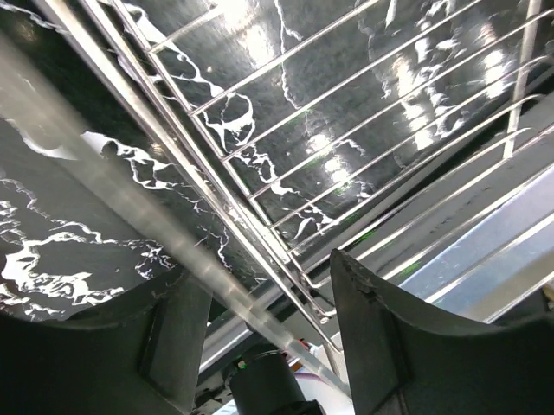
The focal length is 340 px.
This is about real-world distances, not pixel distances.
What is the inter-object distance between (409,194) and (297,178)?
12.2 centimetres

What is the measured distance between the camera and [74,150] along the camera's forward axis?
0.523 feet

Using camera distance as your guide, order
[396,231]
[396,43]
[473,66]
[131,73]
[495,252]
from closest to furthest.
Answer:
1. [131,73]
2. [396,43]
3. [473,66]
4. [396,231]
5. [495,252]

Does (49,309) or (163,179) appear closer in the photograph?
(163,179)

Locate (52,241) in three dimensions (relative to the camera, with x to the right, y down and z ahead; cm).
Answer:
(-12.3, 1.7, 18.3)

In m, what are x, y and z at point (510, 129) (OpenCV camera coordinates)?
(0.209, -0.074, 0.301)

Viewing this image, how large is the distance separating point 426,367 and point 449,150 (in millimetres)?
265

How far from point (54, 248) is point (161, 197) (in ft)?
0.211

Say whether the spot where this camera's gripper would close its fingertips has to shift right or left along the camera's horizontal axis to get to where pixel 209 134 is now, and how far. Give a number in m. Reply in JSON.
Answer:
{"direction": "left", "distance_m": 0.036}

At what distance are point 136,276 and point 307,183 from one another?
13.2 cm

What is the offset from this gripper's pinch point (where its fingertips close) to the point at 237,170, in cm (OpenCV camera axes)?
(-2.3, -4.4, 5.7)

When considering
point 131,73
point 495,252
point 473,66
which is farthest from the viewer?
point 495,252

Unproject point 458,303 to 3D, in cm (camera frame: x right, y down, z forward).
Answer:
(28.7, 14.7, 53.3)

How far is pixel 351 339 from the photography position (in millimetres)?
112

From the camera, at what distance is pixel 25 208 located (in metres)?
0.166

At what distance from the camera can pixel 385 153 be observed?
0.253m

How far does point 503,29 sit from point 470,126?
73 mm

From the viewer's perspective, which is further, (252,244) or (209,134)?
(252,244)

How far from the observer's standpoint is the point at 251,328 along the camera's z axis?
1.077ft

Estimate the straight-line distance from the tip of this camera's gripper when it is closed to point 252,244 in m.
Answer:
0.104

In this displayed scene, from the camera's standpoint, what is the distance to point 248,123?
0.622 ft

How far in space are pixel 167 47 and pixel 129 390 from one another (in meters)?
0.139

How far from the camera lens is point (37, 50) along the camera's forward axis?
0.432 feet

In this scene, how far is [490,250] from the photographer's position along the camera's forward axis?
0.455 meters

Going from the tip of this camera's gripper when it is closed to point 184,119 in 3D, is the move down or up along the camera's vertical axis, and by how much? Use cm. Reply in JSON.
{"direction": "up", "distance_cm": 6.6}

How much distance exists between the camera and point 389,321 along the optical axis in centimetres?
7.7

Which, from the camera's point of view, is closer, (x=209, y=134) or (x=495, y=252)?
(x=209, y=134)
